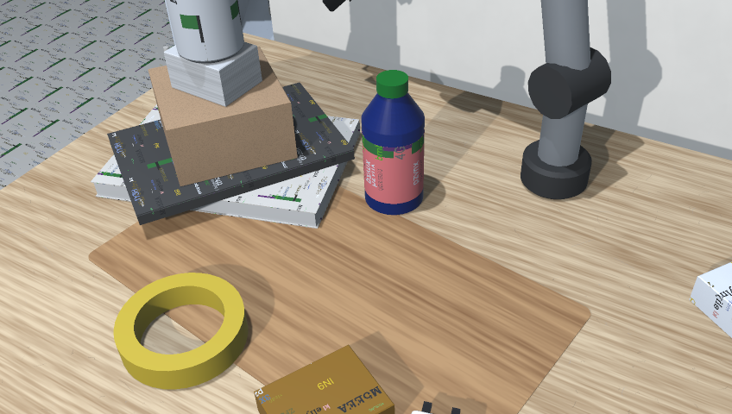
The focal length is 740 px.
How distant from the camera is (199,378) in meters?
0.598

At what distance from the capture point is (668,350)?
612 mm

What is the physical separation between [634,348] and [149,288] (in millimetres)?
419

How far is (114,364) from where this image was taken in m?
0.622

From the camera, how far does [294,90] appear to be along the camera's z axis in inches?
34.76

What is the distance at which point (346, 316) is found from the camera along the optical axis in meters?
0.652

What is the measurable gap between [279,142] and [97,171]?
0.226 metres

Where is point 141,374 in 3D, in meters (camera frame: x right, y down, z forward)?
(-0.181, 0.135, 0.595)

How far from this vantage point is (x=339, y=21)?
1097 mm

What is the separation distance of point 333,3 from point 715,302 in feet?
1.863

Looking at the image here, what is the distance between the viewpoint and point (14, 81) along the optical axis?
8.558ft

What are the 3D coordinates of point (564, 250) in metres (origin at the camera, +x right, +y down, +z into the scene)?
(0.189, 0.042, 0.707)

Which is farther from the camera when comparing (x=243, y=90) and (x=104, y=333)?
(x=243, y=90)

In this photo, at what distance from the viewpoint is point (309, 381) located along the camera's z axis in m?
0.568

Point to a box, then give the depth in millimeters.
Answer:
(216, 76), 710 millimeters

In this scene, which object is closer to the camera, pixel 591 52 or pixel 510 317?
pixel 510 317

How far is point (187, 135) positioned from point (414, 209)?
238mm

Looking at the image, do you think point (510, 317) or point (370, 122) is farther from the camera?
point (370, 122)

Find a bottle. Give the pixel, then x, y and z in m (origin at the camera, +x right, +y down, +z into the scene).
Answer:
[393, 147], at (0.026, -0.057, 0.699)
